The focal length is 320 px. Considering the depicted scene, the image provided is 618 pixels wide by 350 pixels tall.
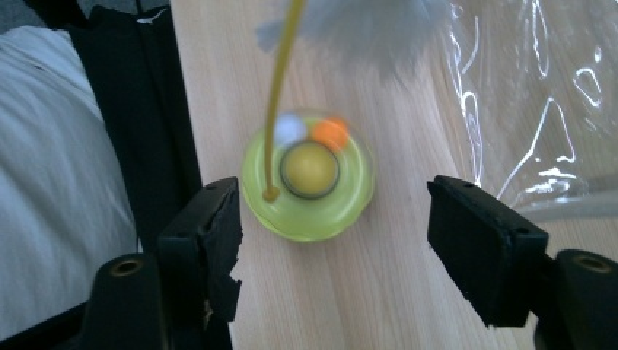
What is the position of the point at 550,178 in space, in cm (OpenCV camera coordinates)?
(21.0, 0.3, 27.2)

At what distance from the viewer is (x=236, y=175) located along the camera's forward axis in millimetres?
249

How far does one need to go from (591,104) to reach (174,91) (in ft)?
1.219

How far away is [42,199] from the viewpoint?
0.230 m

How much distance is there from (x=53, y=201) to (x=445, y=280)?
30.7 centimetres

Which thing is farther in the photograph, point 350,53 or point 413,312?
point 350,53

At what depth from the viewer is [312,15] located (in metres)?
0.273

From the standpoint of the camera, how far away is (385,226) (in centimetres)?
25.4

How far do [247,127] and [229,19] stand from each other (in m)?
0.096

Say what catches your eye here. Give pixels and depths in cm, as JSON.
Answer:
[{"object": "toy", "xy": [309, 178], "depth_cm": 21.3}]

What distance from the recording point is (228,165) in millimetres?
250

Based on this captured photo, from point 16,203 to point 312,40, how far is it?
25.3 cm

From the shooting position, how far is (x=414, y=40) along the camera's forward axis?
0.909ft

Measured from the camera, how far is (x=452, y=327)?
0.249 metres

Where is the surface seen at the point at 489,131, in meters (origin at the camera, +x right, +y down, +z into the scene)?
(0.156, -0.037, 0.273)

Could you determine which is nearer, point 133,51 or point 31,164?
point 31,164

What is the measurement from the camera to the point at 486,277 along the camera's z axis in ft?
0.243

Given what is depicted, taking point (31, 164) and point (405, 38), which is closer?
point (31, 164)
